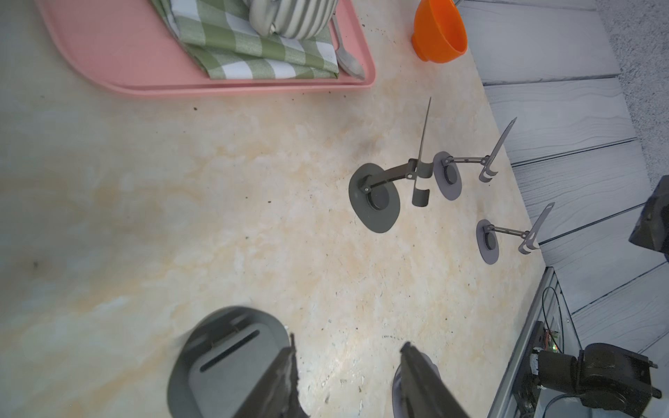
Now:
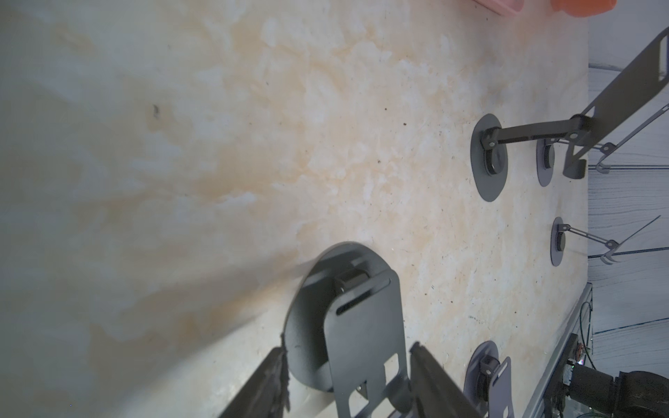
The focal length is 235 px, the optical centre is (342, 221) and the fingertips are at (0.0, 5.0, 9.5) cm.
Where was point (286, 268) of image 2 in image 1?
[164, 343]
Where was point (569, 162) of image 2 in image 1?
[415, 195]
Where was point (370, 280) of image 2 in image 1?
[237, 335]
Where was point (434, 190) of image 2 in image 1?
[313, 241]
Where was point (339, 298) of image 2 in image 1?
[201, 358]
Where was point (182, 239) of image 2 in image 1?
[63, 346]
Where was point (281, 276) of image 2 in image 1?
[160, 351]
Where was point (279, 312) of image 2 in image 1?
[162, 378]
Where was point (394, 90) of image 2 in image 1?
[253, 181]
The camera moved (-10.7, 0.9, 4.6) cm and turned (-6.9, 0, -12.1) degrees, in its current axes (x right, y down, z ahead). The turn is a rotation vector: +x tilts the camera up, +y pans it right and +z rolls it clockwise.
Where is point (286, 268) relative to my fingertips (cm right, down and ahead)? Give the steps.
Same point in image 1: (164, 343)
Lens distortion: small
Without the rotation = (164, 343) rotated by (6.9, 0, 12.1) degrees = (154, 272)
Parallax in x = 154 − 286 = -132 px
Pixels from centre = 154 − 342 = -188 px
Depth = (focal length × move right − pixels from centre × move ahead) / parallax = (235 × (-10.7) − (-188) × 4.6) / (-132) = (-2514.5 − (-864.8)) / (-132) = -1649.7 / (-132) = 12.5 cm
Right of the camera ≈ -2.9 cm
Down from the camera ≈ 2.3 cm
From the fingertips = (right, down, depth) − fingertips = (-2.9, 2.3, 12.5) − (0.0, 5.0, 9.5) = (-2.9, -2.7, 3.0) cm
Would the fingertips close on that exact spot? no
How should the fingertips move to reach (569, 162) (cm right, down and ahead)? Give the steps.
Same point in image 1: (415, 195)
Lens distortion: small
Without the rotation = (415, 195) rotated by (6.9, 0, 12.1) degrees = (423, 182)
Parallax in x = 423 − 569 = -146 px
Pixels from centre = 423 − 342 = 81 px
Depth = (focal length × move right − pixels from centre × move ahead) / parallax = (235 × (-10.7) − 81 × 4.6) / (-146) = (-2514.5 − 372.6) / (-146) = -2887.1 / (-146) = 19.8 cm
Right of the camera ≈ 19.2 cm
Down from the camera ≈ -4.7 cm
From the fingertips = (right, down, depth) − fingertips = (19.2, -4.7, 19.8) − (0.0, 5.0, 9.5) = (19.2, -9.7, 10.3) cm
Would the fingertips close on that exact spot? no
